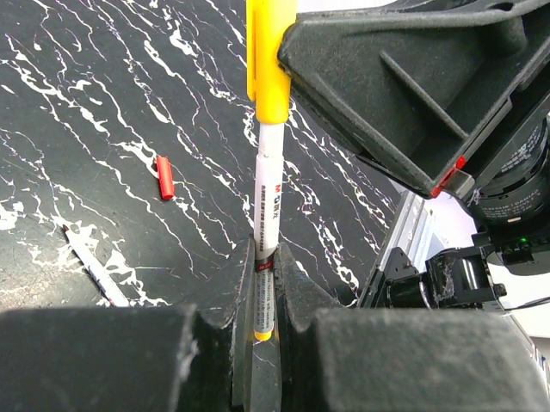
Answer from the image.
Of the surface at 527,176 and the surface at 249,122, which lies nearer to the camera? The surface at 527,176
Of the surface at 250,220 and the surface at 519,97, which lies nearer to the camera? The surface at 519,97
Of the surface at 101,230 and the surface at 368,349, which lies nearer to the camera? The surface at 368,349
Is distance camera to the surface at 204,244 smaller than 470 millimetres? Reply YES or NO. YES
